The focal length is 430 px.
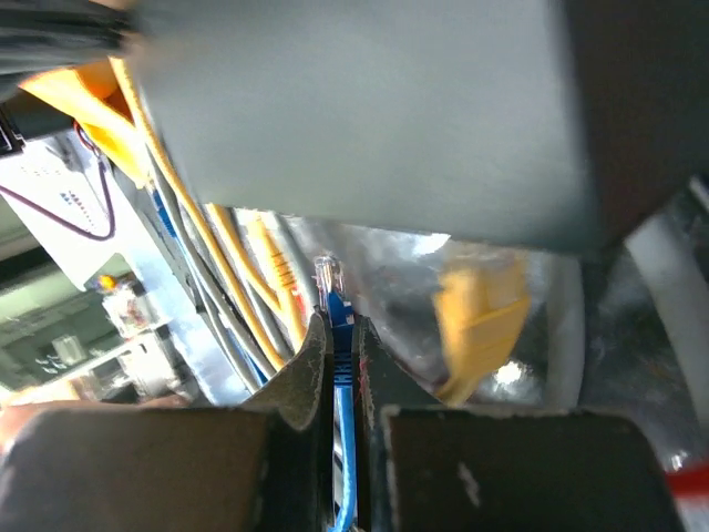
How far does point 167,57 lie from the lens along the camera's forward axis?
11.1cm

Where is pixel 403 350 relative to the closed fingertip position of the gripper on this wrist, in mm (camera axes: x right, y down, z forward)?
(20, 8, 2)

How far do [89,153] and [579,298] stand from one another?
2.260 feet

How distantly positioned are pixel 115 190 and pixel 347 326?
1.724ft

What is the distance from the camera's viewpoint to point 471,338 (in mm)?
79

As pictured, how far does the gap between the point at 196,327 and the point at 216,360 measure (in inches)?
1.89

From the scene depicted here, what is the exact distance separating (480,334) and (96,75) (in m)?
0.279

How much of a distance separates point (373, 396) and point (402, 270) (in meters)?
0.054

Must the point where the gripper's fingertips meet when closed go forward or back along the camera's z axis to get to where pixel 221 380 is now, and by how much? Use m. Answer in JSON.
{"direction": "forward", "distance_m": 0.418}

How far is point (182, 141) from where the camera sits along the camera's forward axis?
0.138 meters

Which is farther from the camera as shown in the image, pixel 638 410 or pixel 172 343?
pixel 172 343

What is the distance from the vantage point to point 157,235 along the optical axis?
436 mm

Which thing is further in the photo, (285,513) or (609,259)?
(609,259)

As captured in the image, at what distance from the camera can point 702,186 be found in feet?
0.196

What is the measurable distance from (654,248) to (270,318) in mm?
219

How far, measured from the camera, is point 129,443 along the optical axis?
0.106ft

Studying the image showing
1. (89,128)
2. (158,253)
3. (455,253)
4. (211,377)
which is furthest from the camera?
(211,377)

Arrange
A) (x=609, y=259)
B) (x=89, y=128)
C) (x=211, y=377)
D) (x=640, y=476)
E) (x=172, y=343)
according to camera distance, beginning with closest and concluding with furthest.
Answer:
(x=640, y=476)
(x=609, y=259)
(x=89, y=128)
(x=211, y=377)
(x=172, y=343)

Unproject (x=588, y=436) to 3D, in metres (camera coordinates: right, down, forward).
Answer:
(0.018, 0.013, 0.033)

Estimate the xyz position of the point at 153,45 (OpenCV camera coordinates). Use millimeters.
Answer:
(-53, -59, 115)

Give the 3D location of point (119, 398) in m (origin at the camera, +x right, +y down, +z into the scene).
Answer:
(-0.554, 0.312, 1.021)

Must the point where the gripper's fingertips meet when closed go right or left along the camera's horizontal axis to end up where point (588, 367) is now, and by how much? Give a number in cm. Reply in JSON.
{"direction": "right", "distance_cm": 5.2}

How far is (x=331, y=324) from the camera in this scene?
134 mm

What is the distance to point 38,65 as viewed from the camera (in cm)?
11.5

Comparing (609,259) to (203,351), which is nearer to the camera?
(609,259)

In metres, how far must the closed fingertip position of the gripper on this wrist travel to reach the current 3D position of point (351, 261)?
0.023

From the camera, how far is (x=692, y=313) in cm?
6.9
